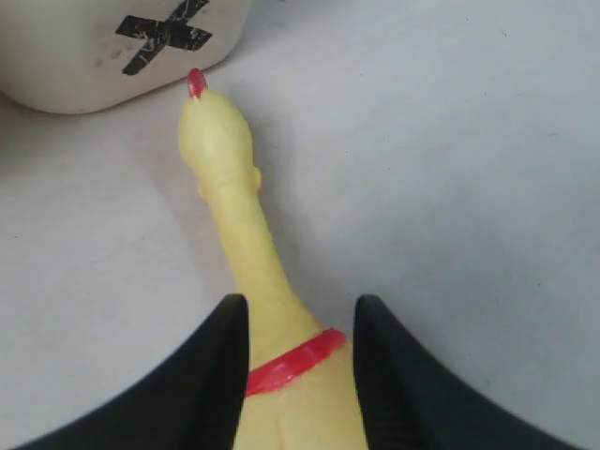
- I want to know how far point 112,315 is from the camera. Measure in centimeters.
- I'd estimate 22.3 cm.
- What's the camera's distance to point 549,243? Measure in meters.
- Maybe 0.313 m.
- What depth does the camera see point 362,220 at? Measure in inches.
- Approximately 11.1 in.
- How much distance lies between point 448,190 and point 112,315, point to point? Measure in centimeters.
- Straight line: 21.7 cm.
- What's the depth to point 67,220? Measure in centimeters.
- Point 67,220 sits about 23.5 cm away.
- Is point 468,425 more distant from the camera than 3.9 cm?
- yes
